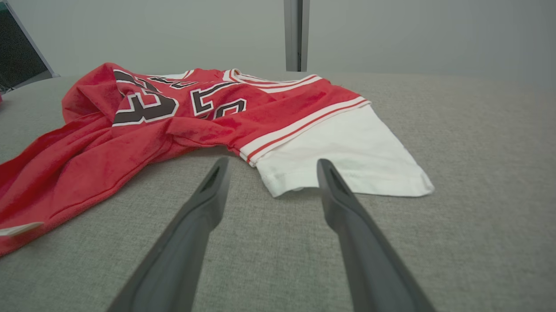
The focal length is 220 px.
Give me the direct distance from the spot at pixel (357, 128) to the spot at pixel (220, 31). (Unit: inches)
Answer: The distance is about 23 inches.
Please determine how far apart the spot at pixel (181, 180) and the spot at pixel (507, 134) are. (Unit: inches)
Answer: They're about 13 inches apart.
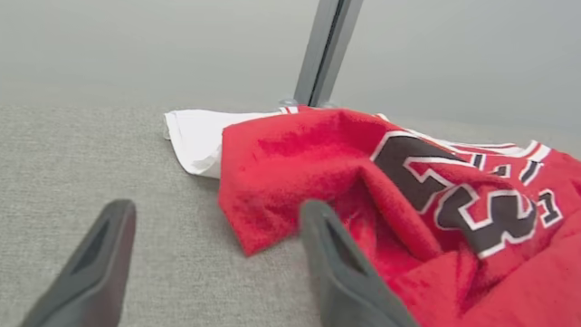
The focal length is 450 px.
Give me the direct distance from the spot at pixel (528, 257) to the spot at pixel (522, 42). (Unit: inches)
Answer: The distance is about 25 inches.
Please determine how far apart the spot at pixel (302, 163) and the spot at pixel (53, 55) are. (Unit: inches)
Answer: They're about 22 inches apart.
